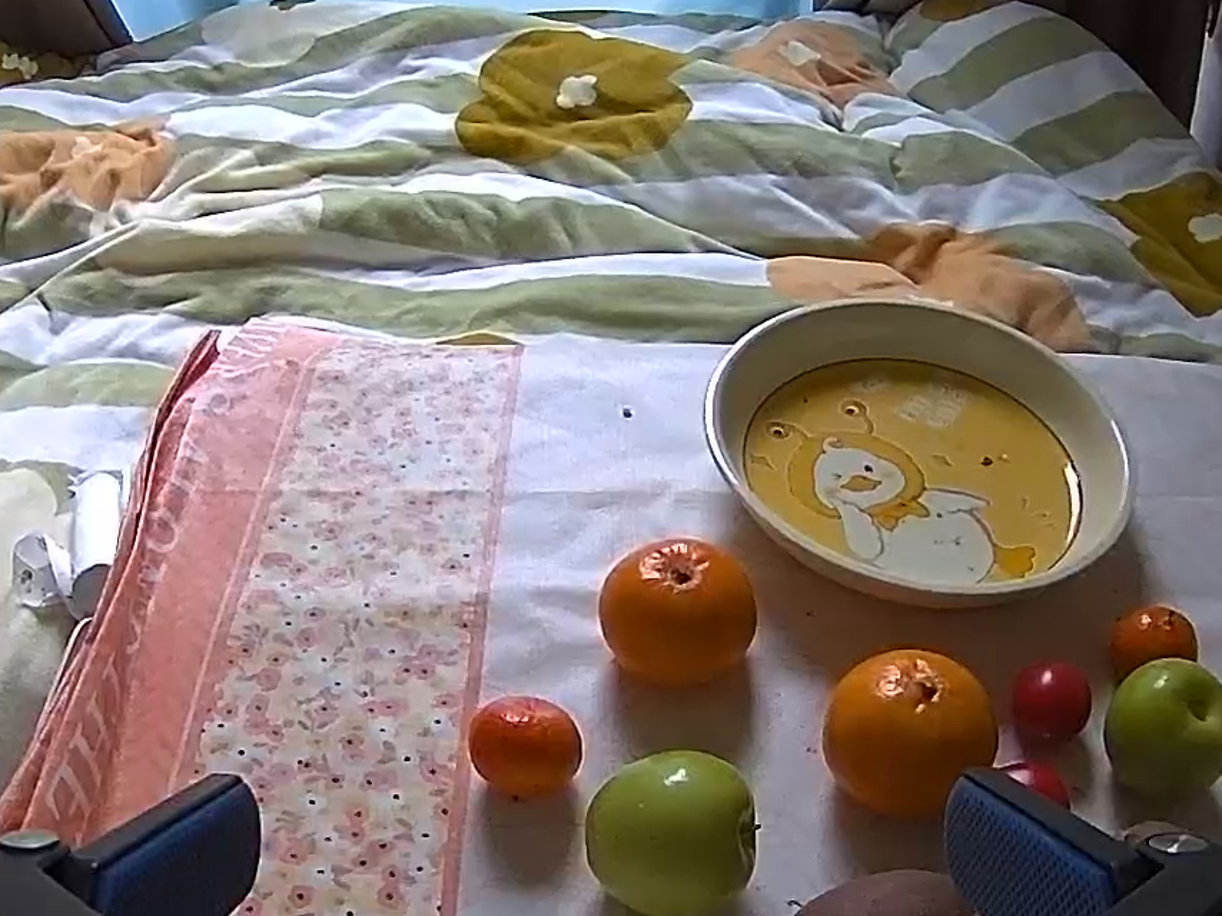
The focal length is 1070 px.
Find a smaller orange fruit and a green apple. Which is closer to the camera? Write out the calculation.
Smaller orange fruit: at (527, 750), depth ~ 35.8 cm
Green apple: at (670, 822), depth ~ 32.0 cm
Compare the depths: 32.0 < 35.8
Answer: green apple
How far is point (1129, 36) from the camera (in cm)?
135.3
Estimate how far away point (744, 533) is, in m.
0.464
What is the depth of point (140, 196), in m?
1.034
